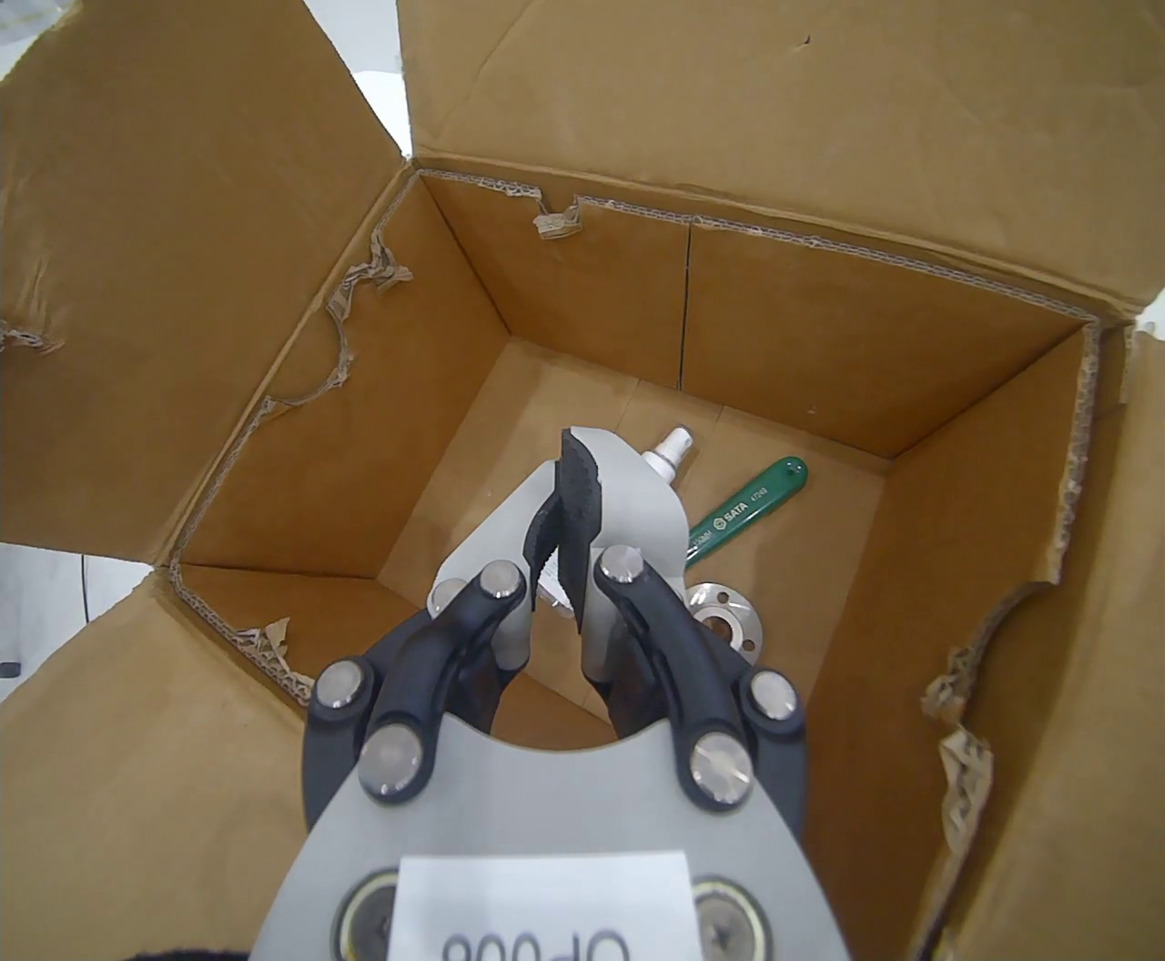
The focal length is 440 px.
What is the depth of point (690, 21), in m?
0.140
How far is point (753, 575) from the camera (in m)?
0.270
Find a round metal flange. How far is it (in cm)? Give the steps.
Location: (722, 609)
Opposite edges: (693, 585), (762, 643)
Size in pixels = √((762 − 693)² + (643 − 585)²) = 90 px
Real size ≈ 5.1 cm
Distance from the camera = focal length × real size / size in pixels = 440 × 5.1 / 90 = 24.9 cm
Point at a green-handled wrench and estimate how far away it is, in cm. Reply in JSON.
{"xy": [783, 479], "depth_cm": 27.2}
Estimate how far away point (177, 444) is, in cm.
17.3
